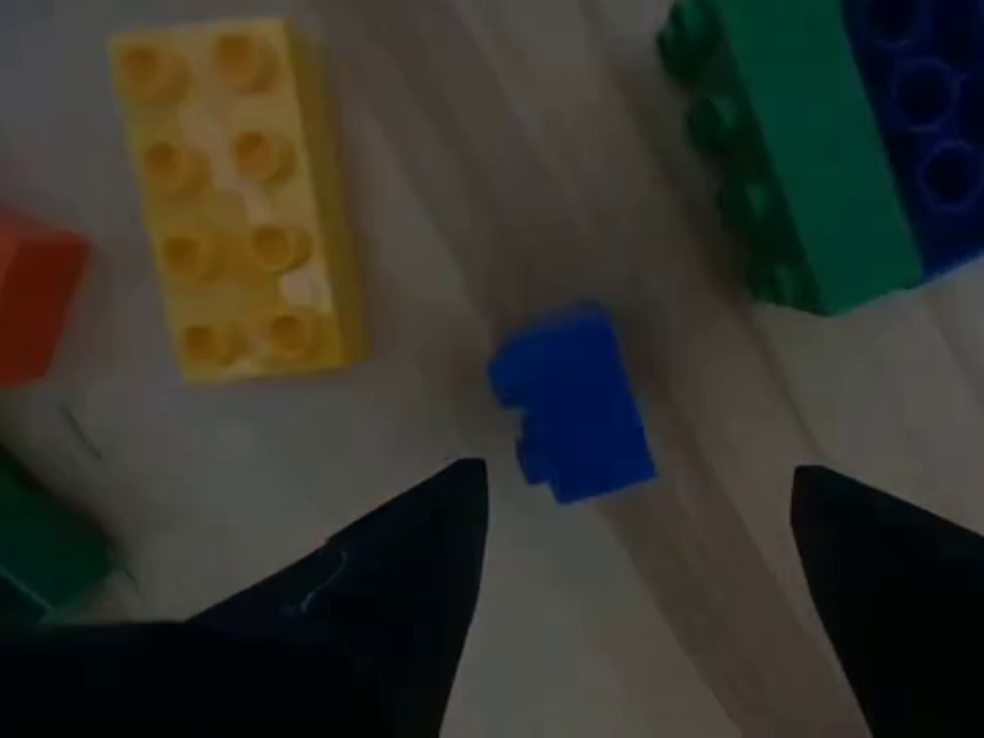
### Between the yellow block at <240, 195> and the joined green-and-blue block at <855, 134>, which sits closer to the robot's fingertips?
the joined green-and-blue block

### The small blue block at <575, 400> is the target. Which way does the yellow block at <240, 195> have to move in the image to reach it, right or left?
right

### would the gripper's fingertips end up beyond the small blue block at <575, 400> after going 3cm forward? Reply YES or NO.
YES

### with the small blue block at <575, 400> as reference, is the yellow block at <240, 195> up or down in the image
up

